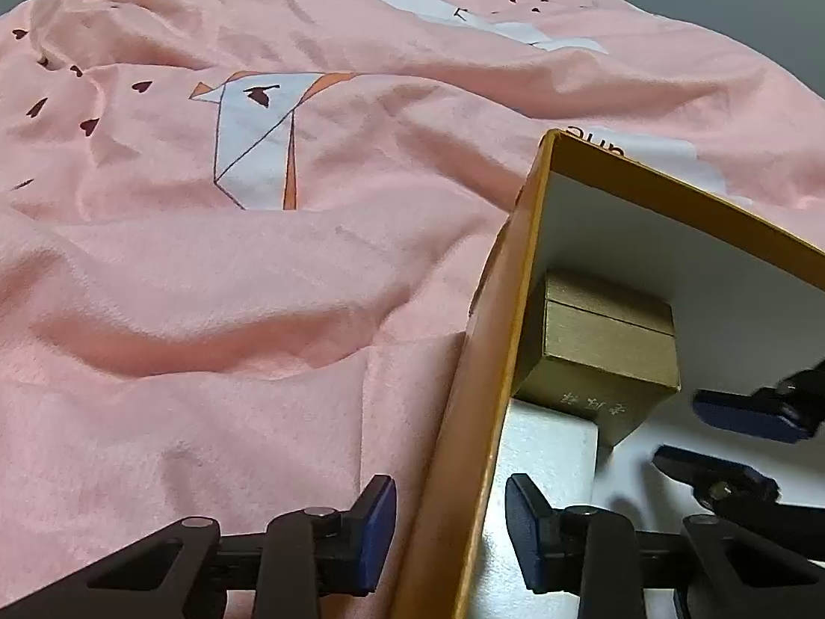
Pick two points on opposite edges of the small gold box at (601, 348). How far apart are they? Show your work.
Real size ≈ 5.8 cm
Opposite edges: (577, 415), (624, 287)
Size in the image = √((624 − 577)² + (415 − 287)²) = 136 px
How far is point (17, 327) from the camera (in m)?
0.15
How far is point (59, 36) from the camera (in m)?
0.26
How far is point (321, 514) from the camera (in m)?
0.10
